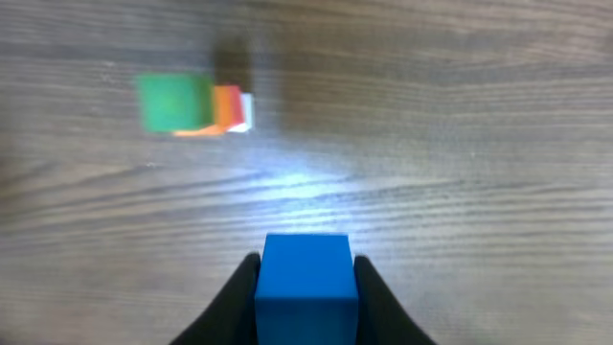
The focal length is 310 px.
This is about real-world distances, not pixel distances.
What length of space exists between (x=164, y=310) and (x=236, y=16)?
0.878 feet

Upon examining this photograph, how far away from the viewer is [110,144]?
0.256 meters

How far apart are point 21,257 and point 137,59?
0.216 meters

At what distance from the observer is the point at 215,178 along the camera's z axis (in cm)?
26.0

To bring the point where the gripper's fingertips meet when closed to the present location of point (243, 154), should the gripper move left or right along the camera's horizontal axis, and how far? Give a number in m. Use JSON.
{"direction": "left", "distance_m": 0.050}

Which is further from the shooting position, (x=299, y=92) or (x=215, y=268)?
(x=215, y=268)

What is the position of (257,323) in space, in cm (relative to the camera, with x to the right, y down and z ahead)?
(-1.2, 3.9, 8.2)

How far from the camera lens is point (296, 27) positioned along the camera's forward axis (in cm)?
22.9

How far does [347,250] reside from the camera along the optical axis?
0.093 metres

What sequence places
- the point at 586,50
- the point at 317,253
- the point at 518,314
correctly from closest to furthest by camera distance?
the point at 317,253 → the point at 586,50 → the point at 518,314

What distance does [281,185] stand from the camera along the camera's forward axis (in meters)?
0.259

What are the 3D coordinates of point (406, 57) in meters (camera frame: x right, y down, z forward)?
(0.075, -0.087, 0.231)

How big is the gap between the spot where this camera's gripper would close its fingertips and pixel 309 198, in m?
0.162

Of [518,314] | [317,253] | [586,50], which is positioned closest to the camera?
[317,253]

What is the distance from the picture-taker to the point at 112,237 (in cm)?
27.8

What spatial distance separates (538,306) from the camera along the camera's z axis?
0.921 ft

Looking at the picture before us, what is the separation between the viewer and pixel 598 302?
0.278 metres

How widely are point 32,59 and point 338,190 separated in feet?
0.854

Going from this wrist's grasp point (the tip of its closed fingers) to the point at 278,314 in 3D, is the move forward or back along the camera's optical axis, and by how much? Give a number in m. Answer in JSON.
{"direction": "back", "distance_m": 0.020}

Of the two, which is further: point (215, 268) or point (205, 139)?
point (215, 268)

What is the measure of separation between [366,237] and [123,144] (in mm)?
217

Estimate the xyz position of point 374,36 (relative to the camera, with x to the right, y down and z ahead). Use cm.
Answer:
(5.1, -10.1, 22.9)

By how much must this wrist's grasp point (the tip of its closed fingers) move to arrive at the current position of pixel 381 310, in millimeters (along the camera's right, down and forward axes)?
(17, 0, -29)

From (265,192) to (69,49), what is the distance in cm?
18.6

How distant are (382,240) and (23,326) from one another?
1.174 ft

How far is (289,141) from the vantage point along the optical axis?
25.0cm

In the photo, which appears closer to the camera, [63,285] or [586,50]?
[586,50]
